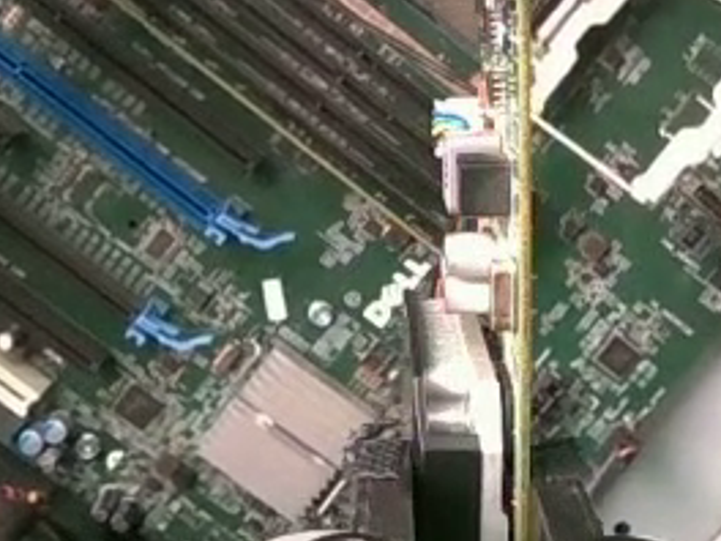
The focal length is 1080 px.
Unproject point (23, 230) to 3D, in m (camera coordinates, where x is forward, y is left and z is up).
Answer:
(0.347, 0.107, 0.013)

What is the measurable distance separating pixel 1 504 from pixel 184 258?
3.56 inches

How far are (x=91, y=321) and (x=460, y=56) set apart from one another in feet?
0.48

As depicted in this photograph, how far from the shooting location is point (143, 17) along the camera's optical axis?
30.4cm

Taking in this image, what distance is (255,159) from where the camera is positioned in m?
0.34

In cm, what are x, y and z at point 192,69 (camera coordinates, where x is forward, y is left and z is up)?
(33.7, 5.3, 6.4)

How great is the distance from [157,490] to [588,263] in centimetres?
16.1

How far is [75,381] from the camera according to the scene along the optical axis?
36.0 cm

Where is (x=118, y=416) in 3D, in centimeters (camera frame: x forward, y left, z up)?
(36.3, 7.9, -4.7)

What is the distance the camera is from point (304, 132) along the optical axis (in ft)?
1.10

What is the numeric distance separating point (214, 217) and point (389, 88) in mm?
68

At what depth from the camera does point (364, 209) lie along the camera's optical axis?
1.139ft

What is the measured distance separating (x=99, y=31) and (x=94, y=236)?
66 mm

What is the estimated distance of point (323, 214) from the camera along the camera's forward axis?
0.35 m

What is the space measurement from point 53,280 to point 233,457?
82 mm

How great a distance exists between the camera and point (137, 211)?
34.8 cm

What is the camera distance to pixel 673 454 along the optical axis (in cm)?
38.2

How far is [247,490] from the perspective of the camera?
359 millimetres
